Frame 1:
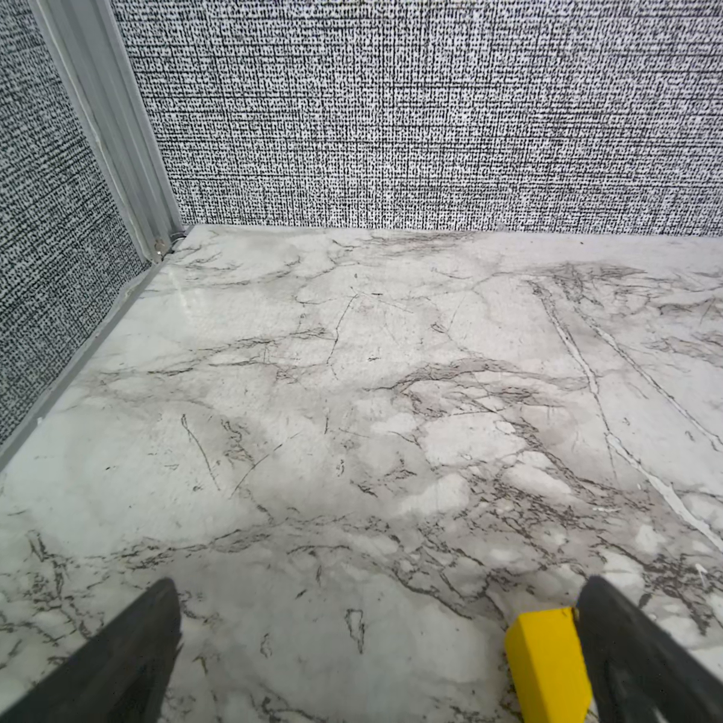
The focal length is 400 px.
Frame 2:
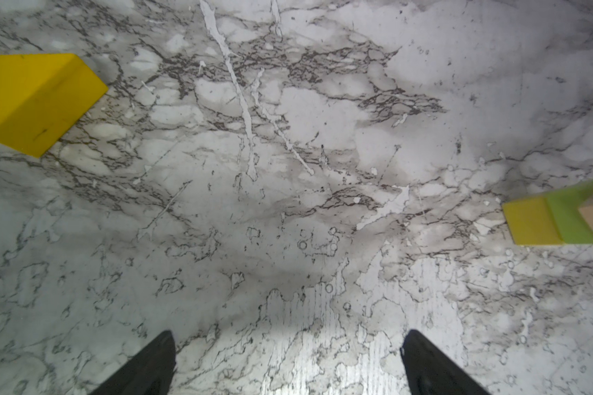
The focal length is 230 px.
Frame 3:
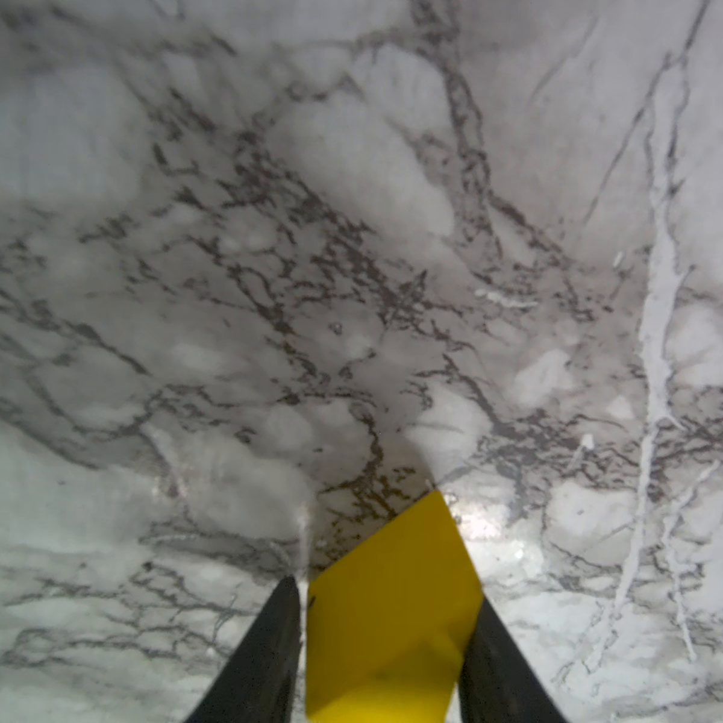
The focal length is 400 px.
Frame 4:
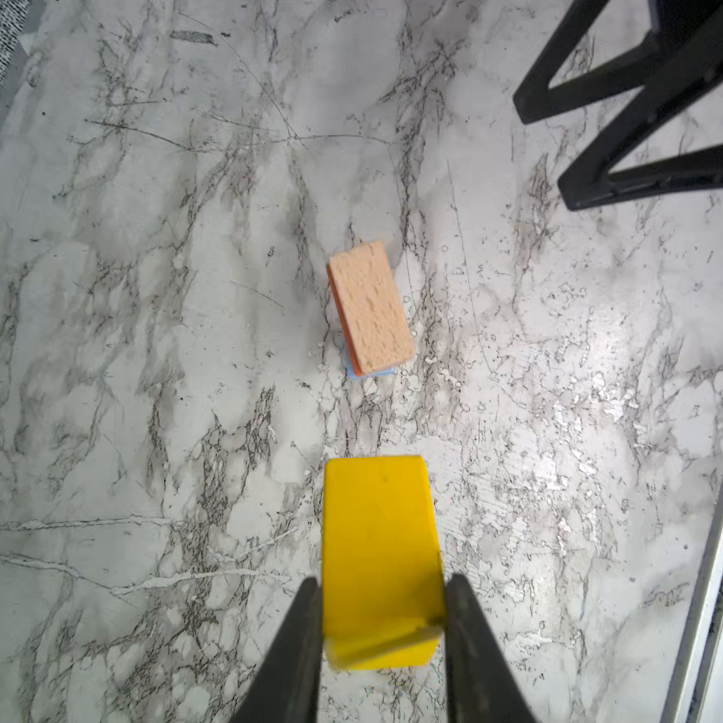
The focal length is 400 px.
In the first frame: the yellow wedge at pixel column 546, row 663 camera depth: 13.9 cm.
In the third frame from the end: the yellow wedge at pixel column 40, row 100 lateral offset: 13.0 cm to the left.
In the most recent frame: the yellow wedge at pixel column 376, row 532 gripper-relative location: 0.2 cm to the right, 0.7 cm up, 1.4 cm forward.
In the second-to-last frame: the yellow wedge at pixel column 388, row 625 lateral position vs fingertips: 0.4 cm to the right.
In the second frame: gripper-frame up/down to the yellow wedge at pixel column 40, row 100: 8.2 cm up.
